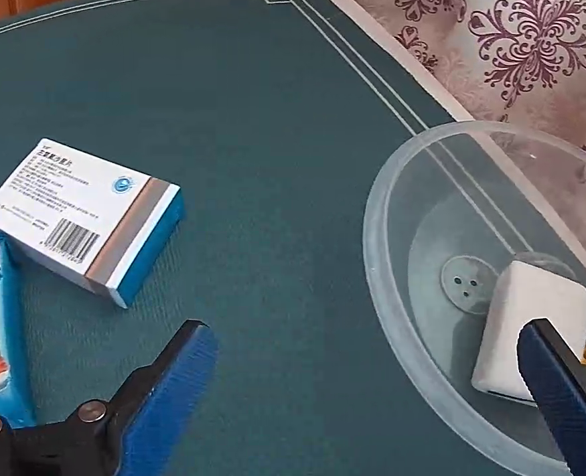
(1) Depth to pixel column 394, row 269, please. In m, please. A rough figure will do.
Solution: 0.18 metres
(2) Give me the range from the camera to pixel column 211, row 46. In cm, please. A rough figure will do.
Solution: 32 centimetres
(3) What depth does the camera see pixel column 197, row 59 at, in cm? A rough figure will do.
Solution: 30 centimetres
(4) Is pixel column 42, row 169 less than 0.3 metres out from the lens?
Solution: yes
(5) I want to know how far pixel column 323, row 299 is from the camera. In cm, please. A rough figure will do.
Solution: 19 centimetres
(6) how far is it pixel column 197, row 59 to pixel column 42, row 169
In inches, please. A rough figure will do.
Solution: 6 inches
